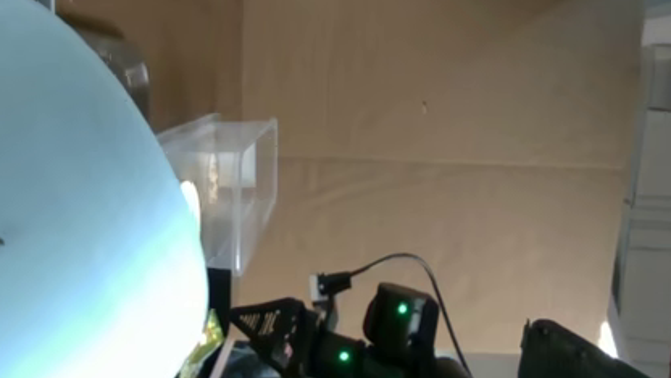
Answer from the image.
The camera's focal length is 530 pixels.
Which one's further back, the point at (500, 181) or the point at (628, 233)?
=> the point at (628, 233)
Please compare the point at (65, 333) and the point at (460, 23) and say which is nearer to the camera.
=> the point at (65, 333)
I'd like the distance from the camera to the point at (550, 34). No need to be exact.
=> approximately 99 cm
At what distance from the camera does the point at (595, 294) appear? No need to be exact.
=> approximately 109 cm
Estimate, in the real 3D scene, the distance from the point at (460, 23) to the point at (302, 100). No need to be exact.
=> approximately 34 cm
What's the depth of the point at (302, 100) in this frame? No need to be exact.
=> approximately 104 cm
